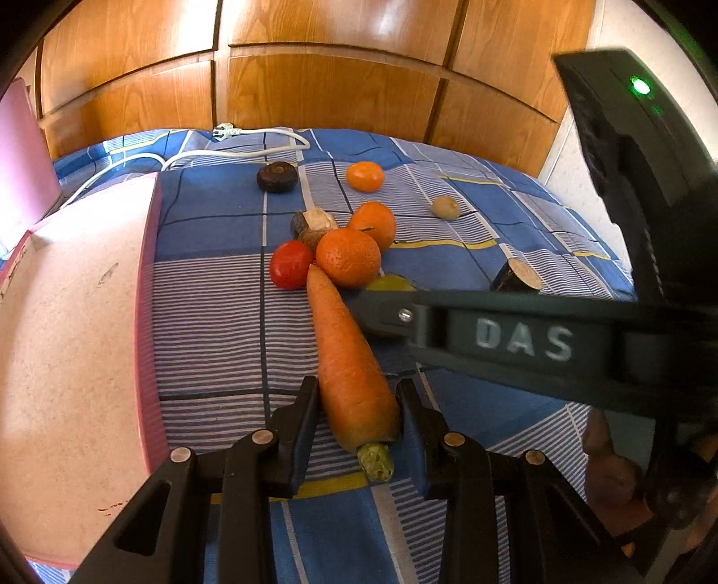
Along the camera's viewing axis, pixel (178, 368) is 114 mm out.
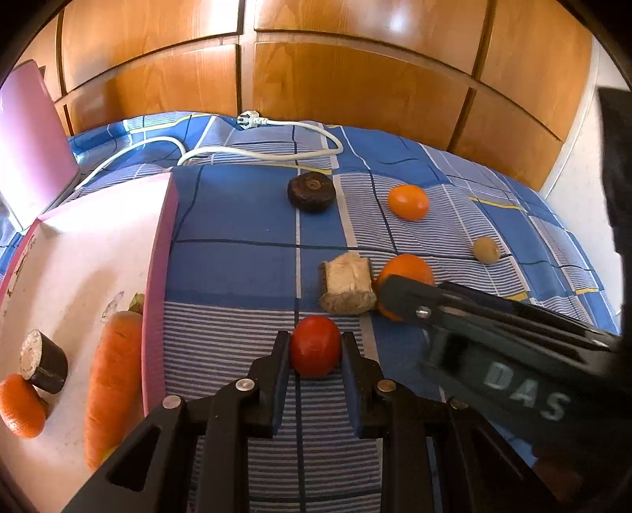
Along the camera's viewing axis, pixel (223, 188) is 195 mm out.
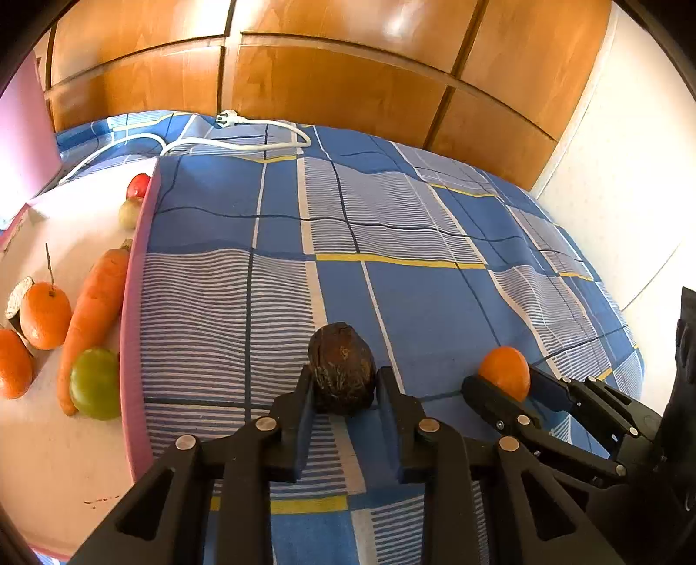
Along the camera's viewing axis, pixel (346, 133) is 360 mm out.
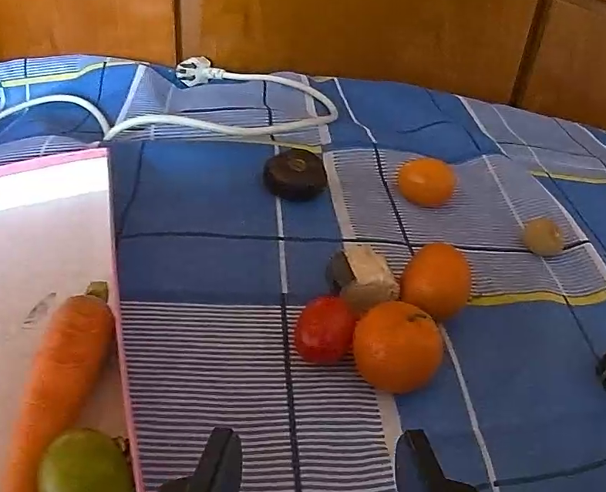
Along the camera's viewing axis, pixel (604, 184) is 379 mm out.
